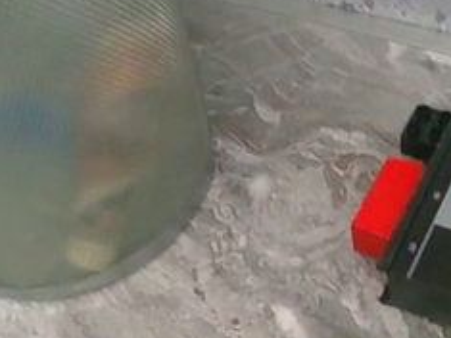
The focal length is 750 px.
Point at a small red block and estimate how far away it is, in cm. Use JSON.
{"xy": [382, 212], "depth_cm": 46.0}
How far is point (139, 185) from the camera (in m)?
0.440
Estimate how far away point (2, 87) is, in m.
0.330
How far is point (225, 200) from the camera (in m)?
0.521
